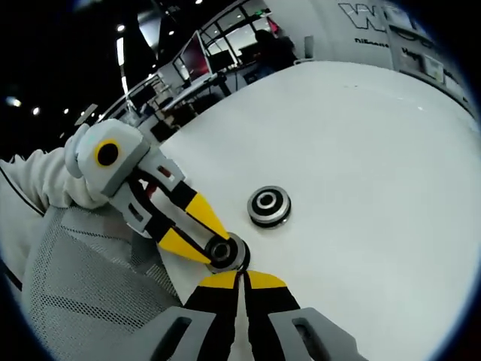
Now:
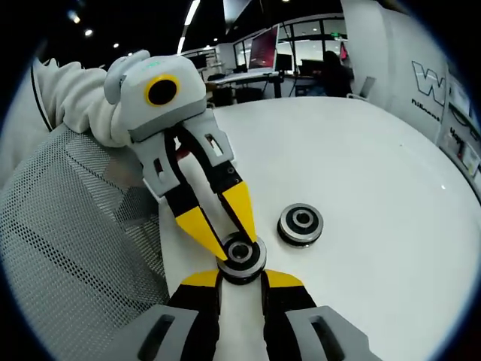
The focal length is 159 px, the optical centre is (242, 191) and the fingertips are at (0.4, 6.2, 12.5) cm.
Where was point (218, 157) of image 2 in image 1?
[172, 182]
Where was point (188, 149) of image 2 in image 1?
[154, 184]
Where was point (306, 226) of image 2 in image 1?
[271, 206]
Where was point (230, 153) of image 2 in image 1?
[180, 174]
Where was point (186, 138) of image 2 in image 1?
[145, 176]
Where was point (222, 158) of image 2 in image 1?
[176, 181]
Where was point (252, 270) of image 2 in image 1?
[235, 263]
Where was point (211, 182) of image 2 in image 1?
[176, 204]
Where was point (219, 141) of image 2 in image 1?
[169, 167]
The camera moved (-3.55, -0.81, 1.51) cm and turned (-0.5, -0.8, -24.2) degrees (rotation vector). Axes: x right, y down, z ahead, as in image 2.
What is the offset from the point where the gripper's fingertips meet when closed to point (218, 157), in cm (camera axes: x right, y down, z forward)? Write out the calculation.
In image 1: (172, 182)
Lens distortion: too large to triangulate
Estimated depth ≈ 13.1 cm
Right of the camera = (x - centre x) × depth / focal length = (218 - 242) × 13.1 / 159 = -2.0 cm
Down from the camera = (y - centre y) × depth / focal length = (157 - 191) × 13.1 / 159 = -2.8 cm
Offset = (right, down, depth) - fingertips = (-2.0, -2.8, 13.1) - (0.4, 6.2, 12.5) = (-2.4, -9.0, 0.6) cm
Is that point where the fingertips would close? no
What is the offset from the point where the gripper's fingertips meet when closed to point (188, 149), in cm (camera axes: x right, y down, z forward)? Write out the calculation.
In image 1: (154, 184)
Lens distortion: too large to triangulate
Estimated depth ≈ 15.8 cm
Right of the camera ≈ -5.7 cm
Down from the camera ≈ -4.5 cm
Offset = (right, down, depth) - fingertips = (-5.7, -4.5, 15.8) - (0.4, 6.2, 12.5) = (-6.1, -10.7, 3.3) cm
Is that point where the fingertips would close? no
